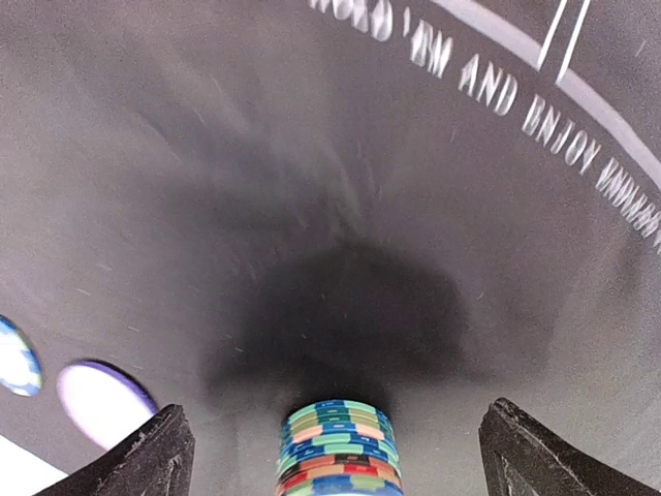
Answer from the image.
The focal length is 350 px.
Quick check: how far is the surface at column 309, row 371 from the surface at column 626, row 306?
about 5.0 inches
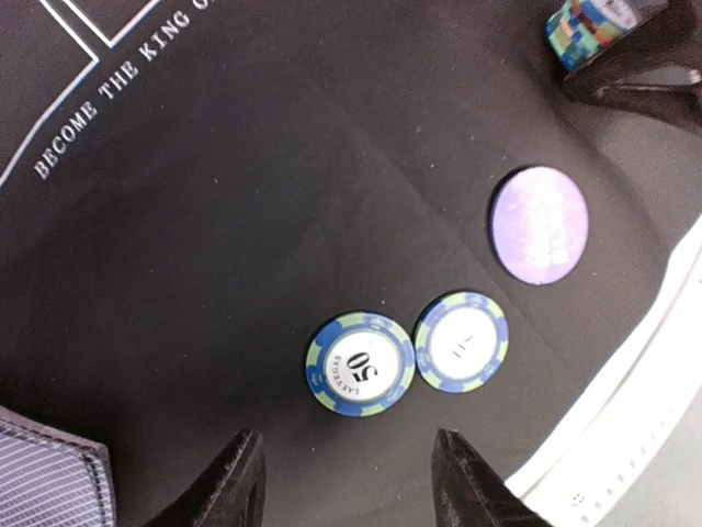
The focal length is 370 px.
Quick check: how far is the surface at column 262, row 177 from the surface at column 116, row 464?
about 5.2 inches
